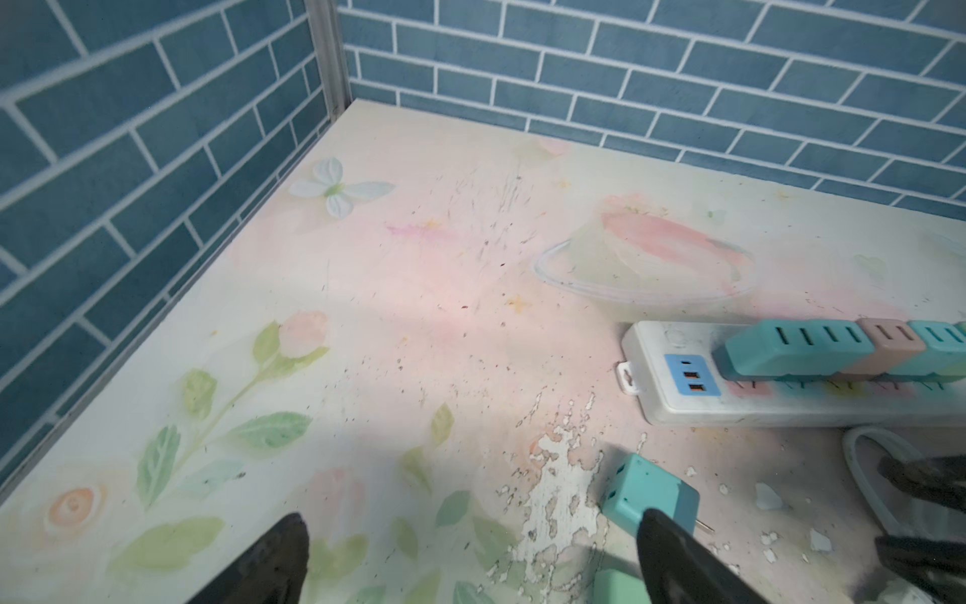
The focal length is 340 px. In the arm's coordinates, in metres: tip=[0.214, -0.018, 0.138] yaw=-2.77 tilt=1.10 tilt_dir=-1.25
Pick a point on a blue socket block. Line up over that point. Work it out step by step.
Blue socket block: pixel (692, 376)
Going straight down, the gripper lands at: (438, 565)
Offset right in the picture ≈ 0.192 m
Offset up in the picture ≈ 0.114 m
Picture right, in the arm's axes = (cos(yaw), sin(yaw)) = (cos(-2.77), sin(-2.77)) = (-0.932, -0.363)
Picture up, in the arm's axes = (-sin(yaw), cos(yaw)) = (0.363, -0.932)
Move = offset right × picture right + offset up × picture up = 0.192 × (-0.932, -0.363) + 0.114 × (0.363, -0.932) = (-0.138, -0.176) m
New position = tip + move = (0.214, -0.018) + (-0.138, -0.176) = (0.076, -0.194) m
Length of the move = √((-0.138)² + (-0.176)²) = 0.224 m
Lined up before moving (within 0.02 m)? 0.224 ≥ 0.02, so no
